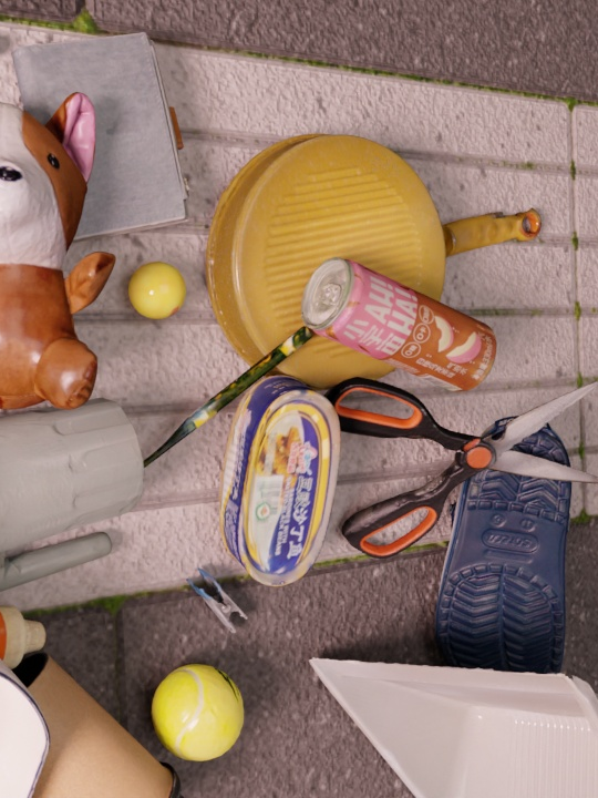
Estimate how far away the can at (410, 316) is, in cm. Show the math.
Endpoints: (306, 285), (492, 366)
Real size ≈ 15.0 cm
Size in the image = √((492 − 306)² + (366 − 285)²) = 203 px
Focal length ≈ 1020 px
Depth = focal length × real size / size in the image = 1020 × 15.0 / 203 = 75.4 cm
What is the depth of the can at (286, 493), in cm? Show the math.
Endpoints: (297, 380), (259, 582)
Real size ≈ 14.9 cm
Size in the image = √((297 − 259)² + (582 − 380)²) = 206 px
Depth = focal length × real size / size in the image = 1020 × 14.9 / 206 = 73.8 cm
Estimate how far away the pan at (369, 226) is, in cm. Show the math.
Endpoints: (208, 230), (541, 230)
Real size ≈ 27.0 cm
Size in the image = 541 − 208 = 333 px
Depth = focal length × real size / size in the image = 1020 × 27.0 / 333 = 82.7 cm
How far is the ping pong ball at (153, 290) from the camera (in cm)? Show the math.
Endpoints: (127, 290), (186, 290)
Real size ≈ 4.2 cm
Size in the image = 186 − 127 = 59 px
Depth = focal length × real size / size in the image = 1020 × 4.2 / 59 = 72.6 cm
